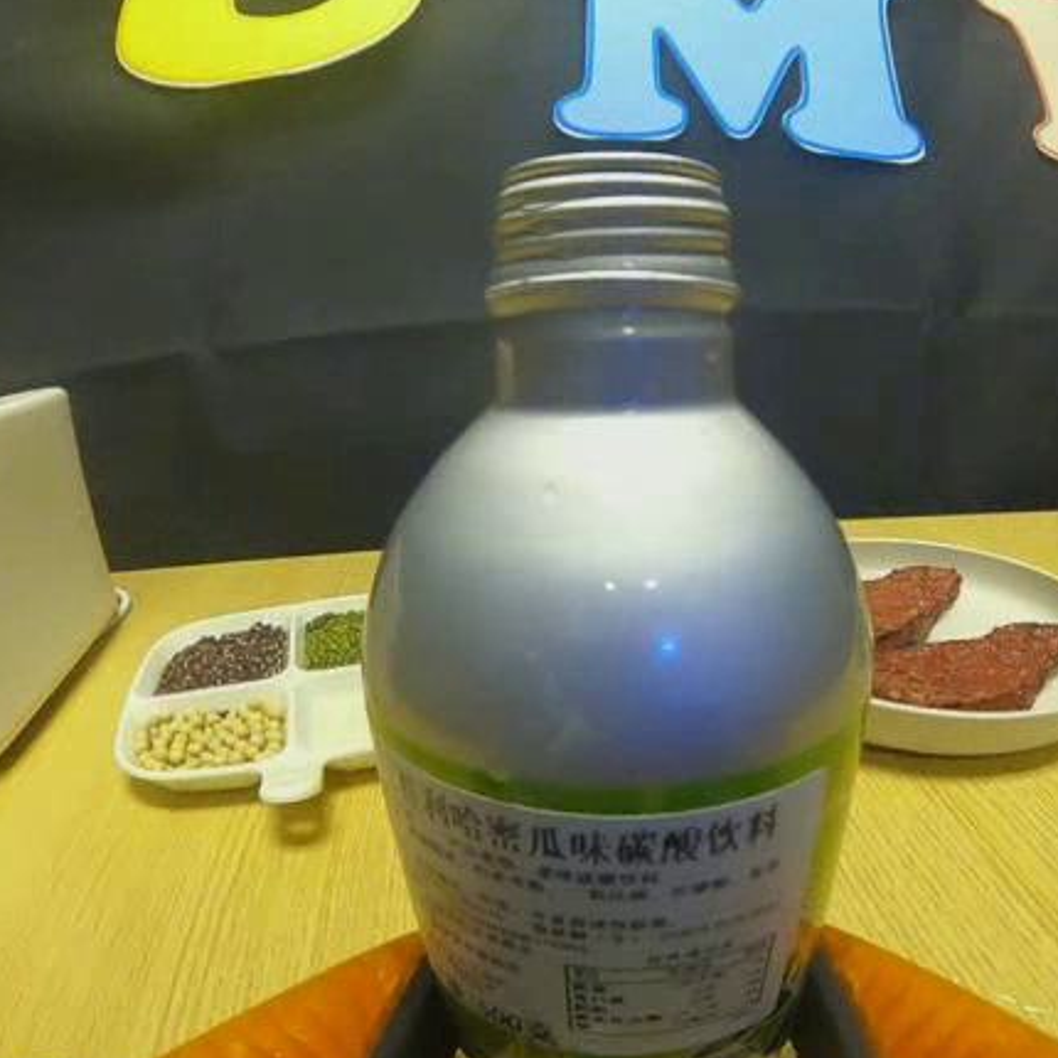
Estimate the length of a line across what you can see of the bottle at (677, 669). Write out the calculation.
Physical span: about 5.6 cm
Endpoints: (367, 669), (867, 669)
Span in pixels = 867 - 367 = 500 px
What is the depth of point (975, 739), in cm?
27.7
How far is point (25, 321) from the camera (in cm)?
46.4
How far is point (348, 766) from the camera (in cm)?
29.0
